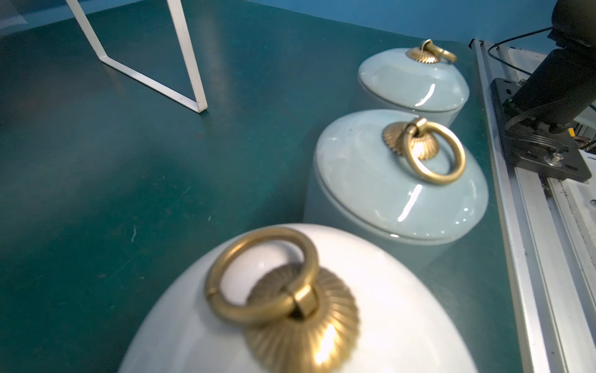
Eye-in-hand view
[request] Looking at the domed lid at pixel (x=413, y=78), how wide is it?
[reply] 5.9cm
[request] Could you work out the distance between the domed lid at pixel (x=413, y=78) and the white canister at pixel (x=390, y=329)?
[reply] 13.5cm
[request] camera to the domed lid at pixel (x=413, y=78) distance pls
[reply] 12.8cm
